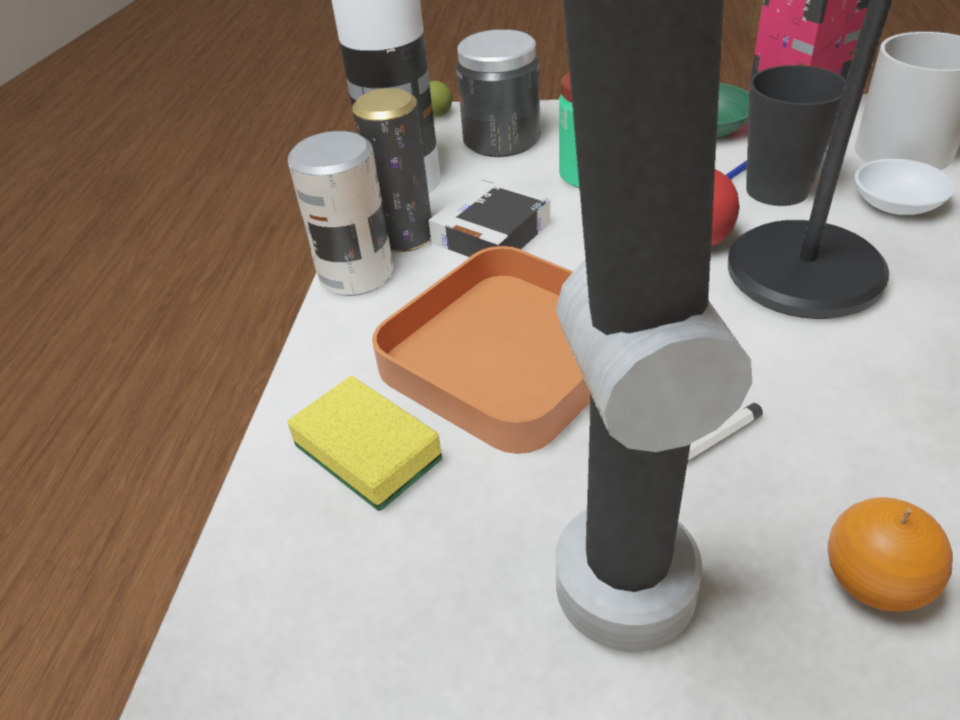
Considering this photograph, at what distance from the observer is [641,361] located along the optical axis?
287 millimetres

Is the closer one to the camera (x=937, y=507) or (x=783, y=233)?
(x=937, y=507)

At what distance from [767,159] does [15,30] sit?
318.0 centimetres

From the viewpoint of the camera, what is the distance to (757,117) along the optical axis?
68.8cm

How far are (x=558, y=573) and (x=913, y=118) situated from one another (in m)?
0.571

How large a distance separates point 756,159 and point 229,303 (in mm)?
1388

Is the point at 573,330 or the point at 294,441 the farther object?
the point at 294,441

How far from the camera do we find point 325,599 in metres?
0.462

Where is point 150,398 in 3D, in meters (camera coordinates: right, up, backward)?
(-0.668, -0.078, -1.610)

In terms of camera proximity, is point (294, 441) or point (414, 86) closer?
point (294, 441)

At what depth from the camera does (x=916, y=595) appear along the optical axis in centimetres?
40.1

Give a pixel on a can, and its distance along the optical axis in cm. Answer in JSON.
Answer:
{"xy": [342, 211], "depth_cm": 61.8}

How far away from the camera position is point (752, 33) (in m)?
2.734

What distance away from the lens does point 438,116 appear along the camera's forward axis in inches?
35.80

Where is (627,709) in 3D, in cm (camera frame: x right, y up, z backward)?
(7.5, -17.7, -40.3)

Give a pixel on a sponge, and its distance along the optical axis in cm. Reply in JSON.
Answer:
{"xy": [366, 441], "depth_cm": 51.6}

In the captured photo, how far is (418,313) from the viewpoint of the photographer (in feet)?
2.050

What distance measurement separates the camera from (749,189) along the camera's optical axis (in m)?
0.745

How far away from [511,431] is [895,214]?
0.436 m
